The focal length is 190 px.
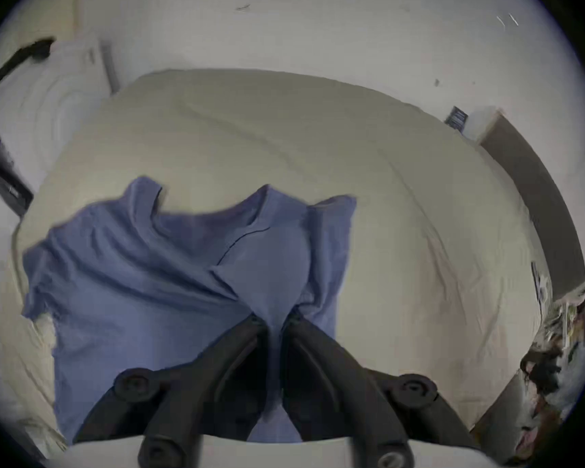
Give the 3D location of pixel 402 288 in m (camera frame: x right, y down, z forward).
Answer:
(0.143, 0.070, 0.219)

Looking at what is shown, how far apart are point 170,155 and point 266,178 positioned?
0.548ft

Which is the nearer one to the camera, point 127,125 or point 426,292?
point 426,292

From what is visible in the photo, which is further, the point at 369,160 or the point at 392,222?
the point at 369,160

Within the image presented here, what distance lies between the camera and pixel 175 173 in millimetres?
238

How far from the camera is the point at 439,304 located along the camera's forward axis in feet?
0.714

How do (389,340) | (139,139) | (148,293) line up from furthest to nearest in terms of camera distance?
(139,139)
(389,340)
(148,293)

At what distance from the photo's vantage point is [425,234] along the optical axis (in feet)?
0.890

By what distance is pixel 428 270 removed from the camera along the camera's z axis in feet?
0.789

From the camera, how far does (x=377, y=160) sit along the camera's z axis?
0.341 metres

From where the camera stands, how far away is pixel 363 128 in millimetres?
404

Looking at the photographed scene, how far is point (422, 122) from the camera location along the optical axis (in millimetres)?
582

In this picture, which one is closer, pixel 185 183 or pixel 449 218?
pixel 185 183

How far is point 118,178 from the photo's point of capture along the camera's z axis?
0.706ft

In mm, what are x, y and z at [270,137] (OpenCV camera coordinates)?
(-37, -169, 311)

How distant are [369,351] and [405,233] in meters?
0.177

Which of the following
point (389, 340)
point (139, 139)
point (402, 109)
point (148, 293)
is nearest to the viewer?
point (148, 293)

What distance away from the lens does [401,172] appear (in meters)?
0.340

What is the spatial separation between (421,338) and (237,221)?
0.895ft

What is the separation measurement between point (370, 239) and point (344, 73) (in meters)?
0.822

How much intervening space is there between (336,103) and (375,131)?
153 mm

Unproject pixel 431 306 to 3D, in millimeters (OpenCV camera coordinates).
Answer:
(196, 102, 214)

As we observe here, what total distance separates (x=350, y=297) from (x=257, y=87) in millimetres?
566
